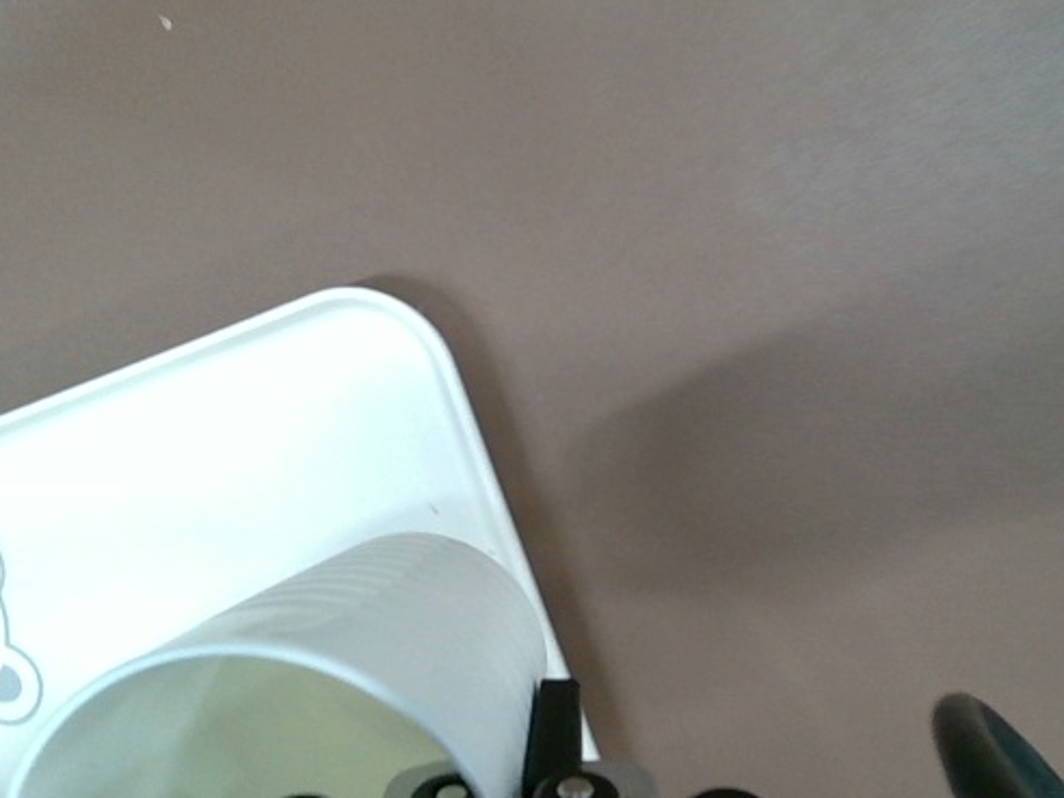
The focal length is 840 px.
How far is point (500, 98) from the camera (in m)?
0.247
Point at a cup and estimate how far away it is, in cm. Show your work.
Pixel: (392, 658)
Endpoints: (44, 730), (527, 732)
Size in pixels = √((527 − 44)² + (732 − 730)²) = 483 px
Physical size ≈ 7.2 cm
Distance from the camera = focal length × physical size ÷ size in pixels = 840 × 7.2 ÷ 483 = 12.5 cm
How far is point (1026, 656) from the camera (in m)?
0.249
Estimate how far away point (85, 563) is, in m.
0.292
